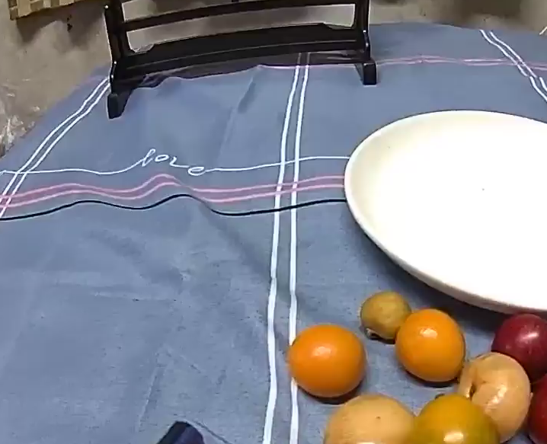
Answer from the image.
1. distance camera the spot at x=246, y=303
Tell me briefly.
The depth at the spot at x=246, y=303 is 11.0 in.
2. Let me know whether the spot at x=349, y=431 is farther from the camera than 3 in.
Yes.
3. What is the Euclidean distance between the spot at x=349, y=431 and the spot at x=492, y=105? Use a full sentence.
The real-world distance between the spot at x=349, y=431 and the spot at x=492, y=105 is approximately 17.1 in.
